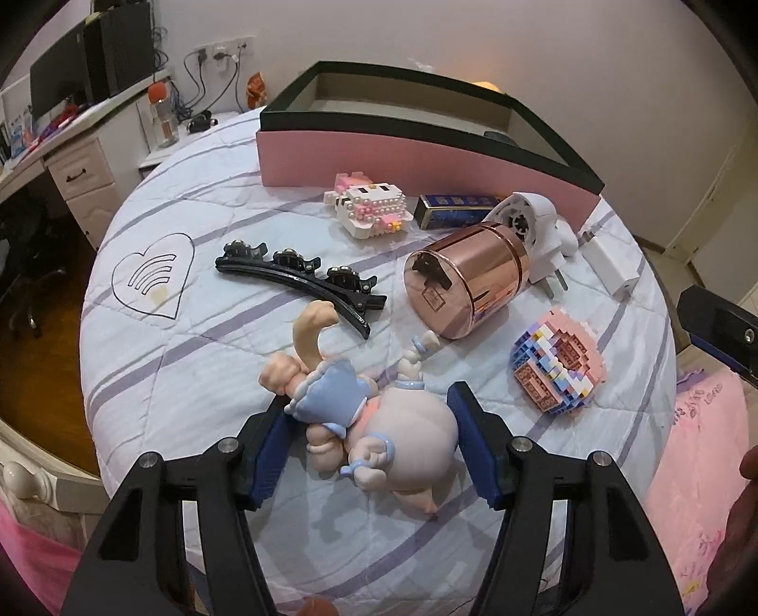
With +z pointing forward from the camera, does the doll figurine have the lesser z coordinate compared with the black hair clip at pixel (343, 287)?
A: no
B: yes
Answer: B
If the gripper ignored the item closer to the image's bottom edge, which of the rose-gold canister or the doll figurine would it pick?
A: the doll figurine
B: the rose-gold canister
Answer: B
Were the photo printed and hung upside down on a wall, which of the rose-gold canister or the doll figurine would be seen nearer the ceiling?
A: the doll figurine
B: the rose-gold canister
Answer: A
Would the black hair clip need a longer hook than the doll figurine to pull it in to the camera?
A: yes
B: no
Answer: A
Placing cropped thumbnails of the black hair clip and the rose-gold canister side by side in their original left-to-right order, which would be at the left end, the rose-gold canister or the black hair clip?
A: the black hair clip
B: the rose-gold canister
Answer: A
